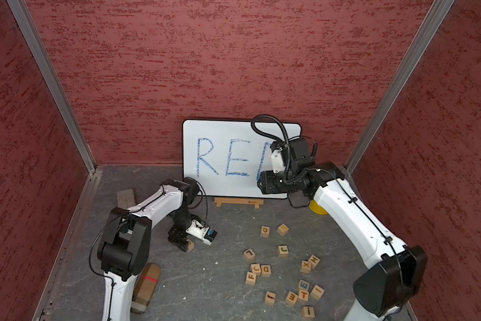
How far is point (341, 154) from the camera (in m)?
1.22
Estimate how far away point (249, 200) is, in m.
1.05
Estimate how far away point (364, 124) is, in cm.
109.3
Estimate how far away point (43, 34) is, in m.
0.84
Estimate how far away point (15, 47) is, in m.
0.79
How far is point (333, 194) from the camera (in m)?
0.54
